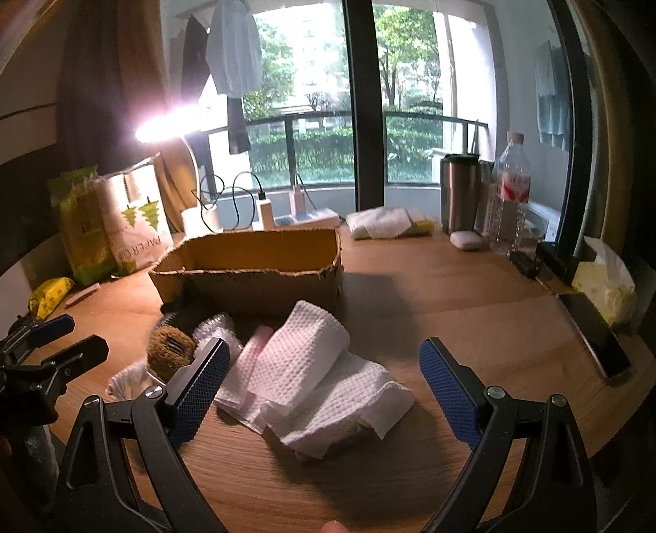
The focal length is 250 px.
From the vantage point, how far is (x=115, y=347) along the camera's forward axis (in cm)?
25.0

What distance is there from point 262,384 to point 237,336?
11.0cm

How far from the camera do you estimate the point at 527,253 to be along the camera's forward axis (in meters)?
0.364

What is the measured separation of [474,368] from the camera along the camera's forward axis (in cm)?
20.5

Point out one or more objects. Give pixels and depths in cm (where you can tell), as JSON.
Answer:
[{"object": "tissue pack", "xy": [606, 283]}, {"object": "steel tumbler", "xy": [459, 192], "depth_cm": 43.1}, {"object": "water bottle", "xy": [509, 192]}, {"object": "white waffle-weave towel", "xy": [311, 369], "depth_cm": 18.3}]

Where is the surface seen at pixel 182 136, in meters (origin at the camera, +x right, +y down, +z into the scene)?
(-0.299, -0.278, 0.420)

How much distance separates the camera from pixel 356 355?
24.6 centimetres

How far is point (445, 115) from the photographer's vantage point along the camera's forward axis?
1.706 metres

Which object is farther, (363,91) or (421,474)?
(363,91)

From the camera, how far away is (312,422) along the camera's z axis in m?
0.145

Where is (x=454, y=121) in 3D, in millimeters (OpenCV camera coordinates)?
(1151, -1290, 1732)

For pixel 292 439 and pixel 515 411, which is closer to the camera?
pixel 515 411

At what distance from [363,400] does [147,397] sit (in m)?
0.141

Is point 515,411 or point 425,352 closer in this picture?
point 515,411

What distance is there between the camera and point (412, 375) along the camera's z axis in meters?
0.215

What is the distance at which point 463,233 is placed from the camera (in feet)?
1.415

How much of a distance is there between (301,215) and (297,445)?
494 mm

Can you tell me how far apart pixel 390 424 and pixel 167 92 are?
0.721m
